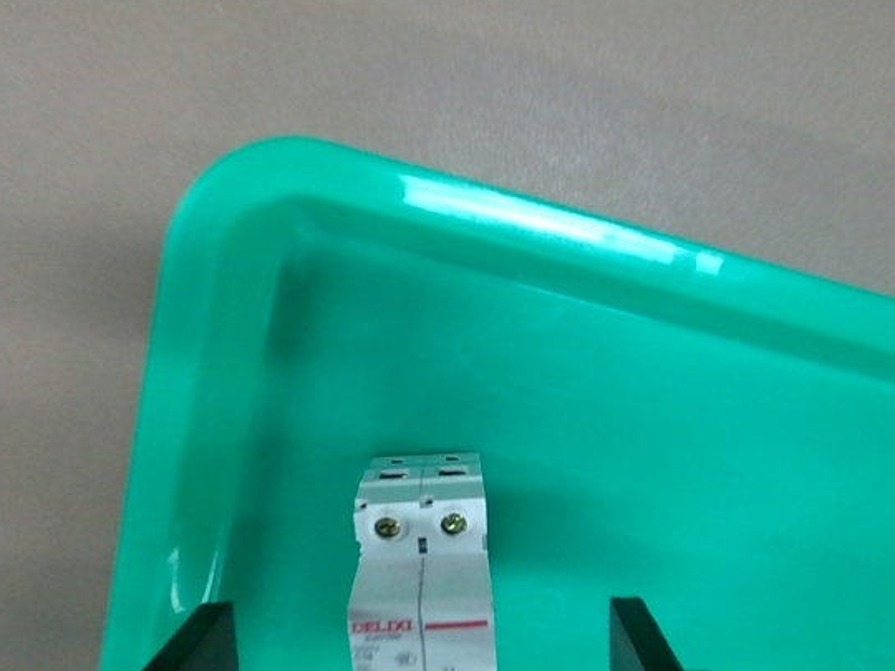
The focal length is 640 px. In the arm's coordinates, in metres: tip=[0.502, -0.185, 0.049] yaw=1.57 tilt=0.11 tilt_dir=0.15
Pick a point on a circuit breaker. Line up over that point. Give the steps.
Circuit breaker: pixel (423, 618)
Going straight down, the gripper lands at: (422, 612)
Gap right in the image ≈ 0.001 m
Gap up in the image ≈ 0.004 m
Image right, in the arm's axes = (cos(yaw), sin(yaw)) = (cos(1.57), sin(1.57)) = (0.001, 1.000)
Image up, in the arm's axes = (-sin(yaw), cos(yaw)) = (-1.000, 0.001)
Move = gap right × image right + gap up × image up = 0.001 × (0.001, 1.000) + 0.004 × (-1.000, 0.001) = (-0.004, 0.001) m
Goal = tip + move = (0.502, -0.185) + (-0.004, 0.001) = (0.498, -0.184) m
Distance to move = √((-0.004)² + 0.001²) = 0.004 m
Lined up before moving (within 0.02 m)? 0.004 < 0.02, so yes
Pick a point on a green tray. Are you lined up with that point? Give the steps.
Green tray: pixel (678, 477)
Going straight down, the gripper lands at: (422, 612)
Gap right in the image ≈ 0.084 m
Gap up in the image ≈ 0.013 m
Image right, in the arm's axes = (cos(yaw), sin(yaw)) = (cos(1.57), sin(1.57)) = (0.001, 1.000)
Image up, in the arm's axes = (-sin(yaw), cos(yaw)) = (-1.000, 0.001)
Move = gap right × image right + gap up × image up = 0.084 × (0.001, 1.000) + 0.013 × (-1.000, 0.001) = (-0.013, 0.084) m
Goal = tip + move = (0.502, -0.185) + (-0.013, 0.084) = (0.489, -0.101) m
Distance to move = √((-0.013)² + 0.084²) = 0.085 m
Lined up (within 0.02 m)? 0.085 ≥ 0.02, so no
